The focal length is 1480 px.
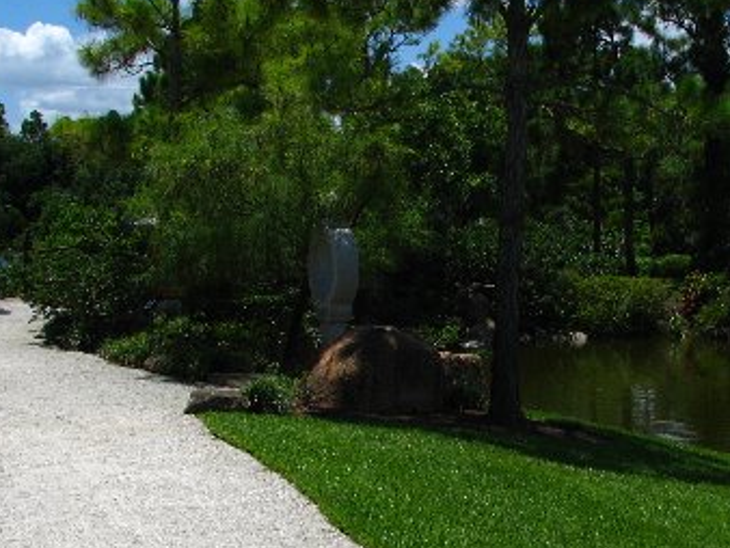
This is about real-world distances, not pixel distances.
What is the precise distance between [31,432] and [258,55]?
1569cm

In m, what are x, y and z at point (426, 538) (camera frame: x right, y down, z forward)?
(0.40, 1.72, 9.61)

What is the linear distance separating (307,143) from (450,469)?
922 centimetres

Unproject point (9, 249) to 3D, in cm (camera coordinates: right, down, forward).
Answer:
(-790, -53, 3440)

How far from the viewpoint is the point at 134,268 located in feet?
76.1

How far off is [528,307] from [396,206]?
15.0m

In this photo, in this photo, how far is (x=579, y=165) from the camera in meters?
37.7

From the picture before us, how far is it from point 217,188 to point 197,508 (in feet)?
35.7

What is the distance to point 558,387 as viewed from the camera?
28397mm

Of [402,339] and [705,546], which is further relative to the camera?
[402,339]

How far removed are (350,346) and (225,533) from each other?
670 centimetres

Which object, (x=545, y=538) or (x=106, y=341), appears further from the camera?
(x=106, y=341)

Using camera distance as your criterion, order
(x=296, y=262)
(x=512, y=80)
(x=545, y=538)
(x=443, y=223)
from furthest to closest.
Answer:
(x=443, y=223), (x=296, y=262), (x=512, y=80), (x=545, y=538)

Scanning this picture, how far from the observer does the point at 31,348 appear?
22626 millimetres

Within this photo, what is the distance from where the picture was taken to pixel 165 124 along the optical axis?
27.8m

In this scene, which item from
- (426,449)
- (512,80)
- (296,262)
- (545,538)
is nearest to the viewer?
(545,538)

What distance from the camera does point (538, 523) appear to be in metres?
10.5

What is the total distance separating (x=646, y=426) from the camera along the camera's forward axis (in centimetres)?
2336

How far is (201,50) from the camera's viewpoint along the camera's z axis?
29.0 metres

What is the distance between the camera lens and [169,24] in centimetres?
2940

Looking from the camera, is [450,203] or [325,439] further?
[450,203]

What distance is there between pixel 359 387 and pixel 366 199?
5.83 metres

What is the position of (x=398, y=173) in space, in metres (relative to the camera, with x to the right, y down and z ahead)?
(0.50, -1.47, 21.88)
